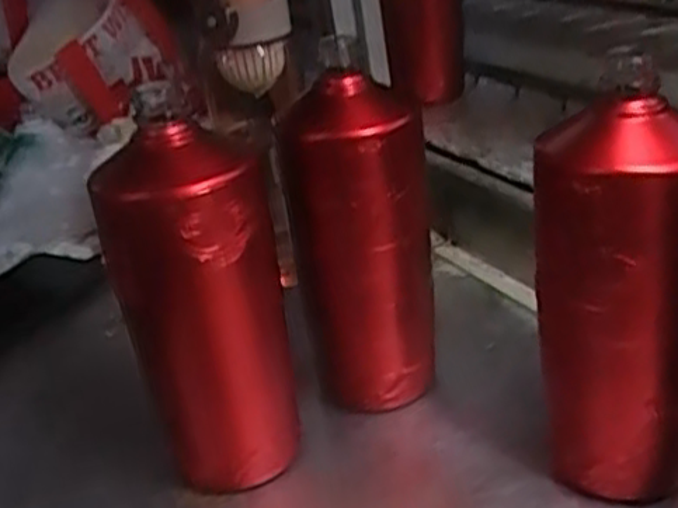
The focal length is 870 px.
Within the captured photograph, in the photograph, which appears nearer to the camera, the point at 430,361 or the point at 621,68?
the point at 621,68

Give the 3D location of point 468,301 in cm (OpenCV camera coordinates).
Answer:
(9.6, 3.5, 64.6)

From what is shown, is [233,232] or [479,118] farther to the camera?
[479,118]

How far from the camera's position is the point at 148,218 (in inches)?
15.74

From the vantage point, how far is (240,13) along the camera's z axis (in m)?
0.76

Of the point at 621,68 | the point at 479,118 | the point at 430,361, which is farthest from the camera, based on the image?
the point at 479,118

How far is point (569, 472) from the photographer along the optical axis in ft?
1.47

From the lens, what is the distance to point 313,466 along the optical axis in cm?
50.2

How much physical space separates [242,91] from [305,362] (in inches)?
9.53

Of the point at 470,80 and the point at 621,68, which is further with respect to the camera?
the point at 470,80

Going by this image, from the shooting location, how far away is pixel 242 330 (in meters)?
0.49

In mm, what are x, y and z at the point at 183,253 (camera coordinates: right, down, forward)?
(-71, 0, 401)

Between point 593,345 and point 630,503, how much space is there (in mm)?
92

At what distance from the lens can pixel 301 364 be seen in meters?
0.60

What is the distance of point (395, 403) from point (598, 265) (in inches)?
7.22

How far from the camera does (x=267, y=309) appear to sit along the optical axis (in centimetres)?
50.7

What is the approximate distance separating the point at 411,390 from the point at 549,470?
4.13 inches

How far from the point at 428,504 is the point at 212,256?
0.17m

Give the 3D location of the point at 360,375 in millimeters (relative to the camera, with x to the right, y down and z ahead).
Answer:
(13, 73, 522)

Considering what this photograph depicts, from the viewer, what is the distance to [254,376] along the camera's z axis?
1.720 feet

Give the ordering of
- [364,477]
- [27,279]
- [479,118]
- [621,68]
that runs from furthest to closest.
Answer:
1. [479,118]
2. [27,279]
3. [364,477]
4. [621,68]

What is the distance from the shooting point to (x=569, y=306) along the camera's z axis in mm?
420

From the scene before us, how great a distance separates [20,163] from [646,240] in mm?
580
